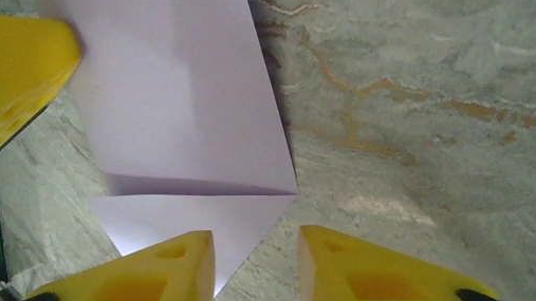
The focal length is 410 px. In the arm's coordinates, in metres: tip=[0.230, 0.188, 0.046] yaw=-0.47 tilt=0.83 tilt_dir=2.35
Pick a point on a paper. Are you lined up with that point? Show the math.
Paper: at (149, 50)
Where the gripper would land, going straight down: (339, 199)
Error right in the image ~ -0.063 m
Error up in the image ~ 0.040 m
Image right, in the arm's axes = (cos(yaw), sin(yaw)) = (cos(-0.47), sin(-0.47)) = (0.892, -0.453)
Image up, in the arm's axes = (-sin(yaw), cos(yaw)) = (0.453, 0.892)
Move = error right * image right + error up * image up = -0.063 * (0.892, -0.453) + 0.040 * (0.453, 0.892) = (-0.038, 0.064) m
Target = tip + move = (0.230, 0.188) + (-0.038, 0.064) = (0.192, 0.252) m
Distance to move = sqrt((-0.038)**2 + 0.064**2) = 0.074 m
Lined up (within 0.02 m)? 0.074 >= 0.02, so no
